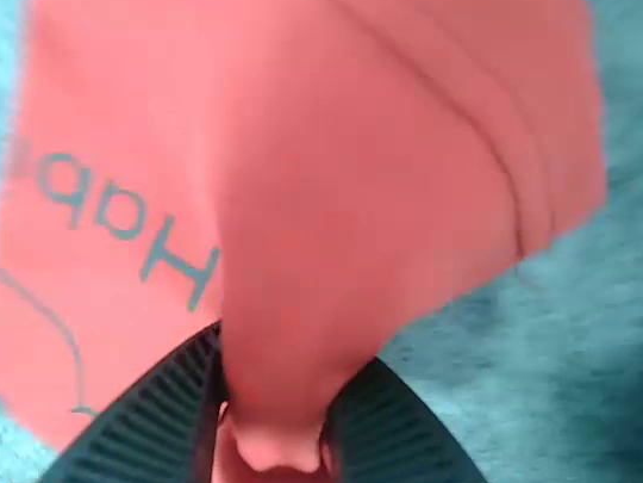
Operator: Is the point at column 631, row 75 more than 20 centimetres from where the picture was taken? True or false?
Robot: False
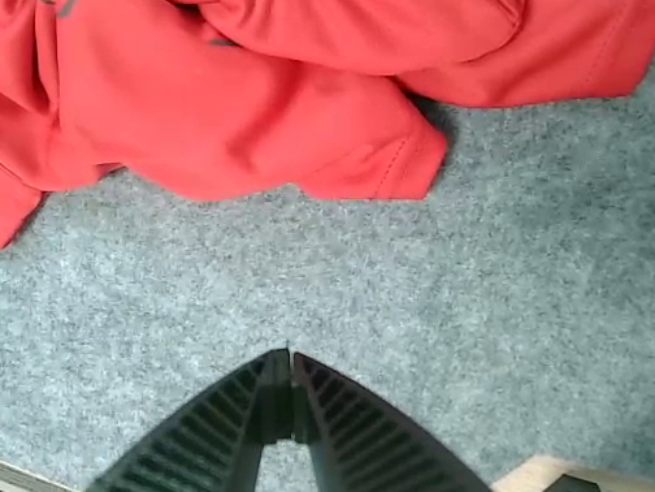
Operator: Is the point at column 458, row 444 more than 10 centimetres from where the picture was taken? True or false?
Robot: True
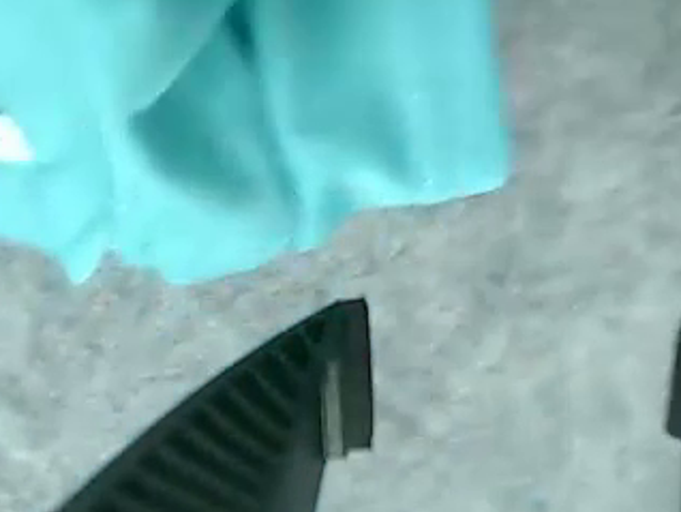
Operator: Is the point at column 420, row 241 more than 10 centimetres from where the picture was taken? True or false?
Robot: True
